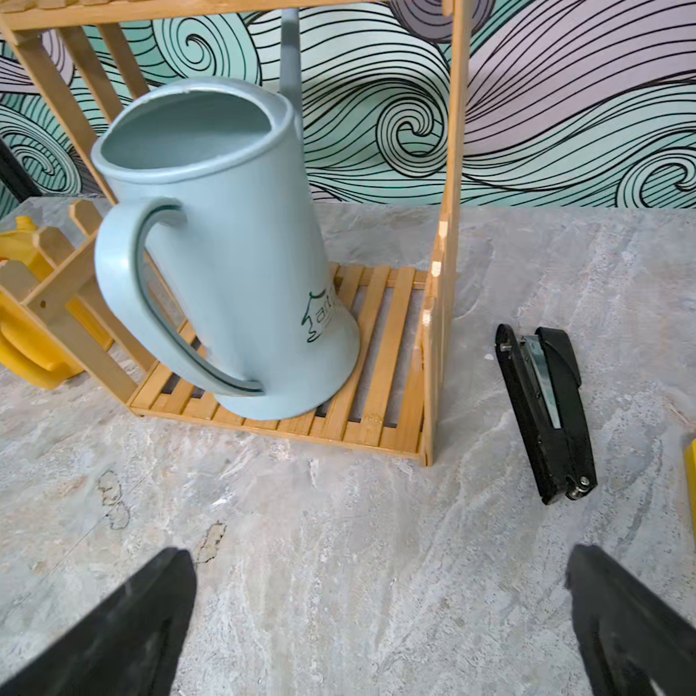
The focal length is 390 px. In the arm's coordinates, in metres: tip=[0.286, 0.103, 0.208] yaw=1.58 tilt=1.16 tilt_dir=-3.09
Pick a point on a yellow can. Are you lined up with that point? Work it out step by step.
Yellow can: at (28, 351)
Spot straight below the gripper: (404, 645)
Gap right in the image ≈ -0.339 m
Gap up in the image ≈ 0.202 m
Image right, in the arm's axes = (cos(yaw), sin(yaw)) = (cos(1.58), sin(1.58)) = (-0.009, 1.000)
Image up, in the arm's axes = (-sin(yaw), cos(yaw)) = (-1.000, -0.009)
Move = gap right * image right + gap up * image up = -0.339 * (-0.009, 1.000) + 0.202 * (-1.000, -0.009) = (-0.199, -0.341) m
Target = tip + move = (0.286, 0.103) + (-0.199, -0.341) = (0.087, -0.238) m
Distance to move = sqrt((-0.199)^2 + (-0.341)^2) = 0.395 m
Lined up (within 0.02 m)? 0.395 >= 0.02, so no
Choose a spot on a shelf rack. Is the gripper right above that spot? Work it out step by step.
Shelf rack: at (163, 397)
Spot straight below the gripper: (404, 645)
Gap right in the image ≈ -0.221 m
Gap up in the image ≈ 0.178 m
Image right, in the arm's axes = (cos(yaw), sin(yaw)) = (cos(1.58), sin(1.58)) = (-0.009, 1.000)
Image up, in the arm's axes = (-sin(yaw), cos(yaw)) = (-1.000, -0.009)
Move = gap right * image right + gap up * image up = -0.221 * (-0.009, 1.000) + 0.178 * (-1.000, -0.009) = (-0.176, -0.223) m
Target = tip + move = (0.286, 0.103) + (-0.176, -0.223) = (0.110, -0.120) m
Distance to move = sqrt((-0.176)^2 + (-0.223)^2) = 0.284 m
Lined up (within 0.02 m)? 0.284 >= 0.02, so no
